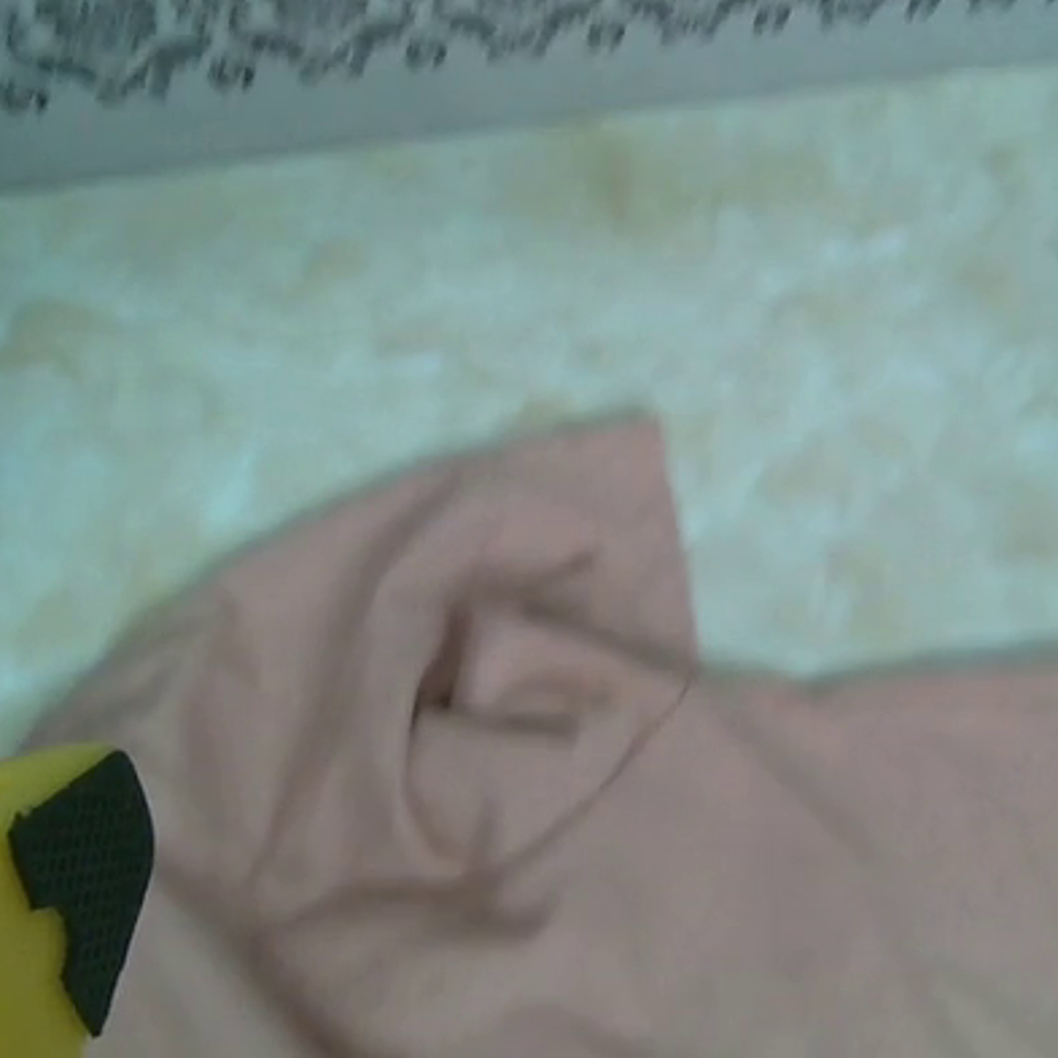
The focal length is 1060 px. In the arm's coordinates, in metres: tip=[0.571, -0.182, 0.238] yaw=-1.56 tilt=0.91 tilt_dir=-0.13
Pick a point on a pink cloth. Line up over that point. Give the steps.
Pink cloth: at (469, 817)
Spot straight below the gripper: (518, 883)
Offset right in the image ≈ -0.014 m
Offset up in the image ≈ 0.016 m
Image right, in the arm's axes = (cos(yaw), sin(yaw)) = (cos(-1.56), sin(-1.56)) = (0.011, -1.000)
Image up, in the arm's axes = (-sin(yaw), cos(yaw)) = (1.000, 0.011)
Move = offset right * image right + offset up * image up = -0.014 * (0.011, -1.000) + 0.016 * (1.000, 0.011) = (0.016, 0.014) m
Target = tip + move = (0.571, -0.182) + (0.016, 0.014) = (0.587, -0.168) m
Length of the move = sqrt(0.016^2 + 0.014^2) = 0.021 m
Lined up before the move (within 0.02 m)? 0.021 >= 0.02, so no
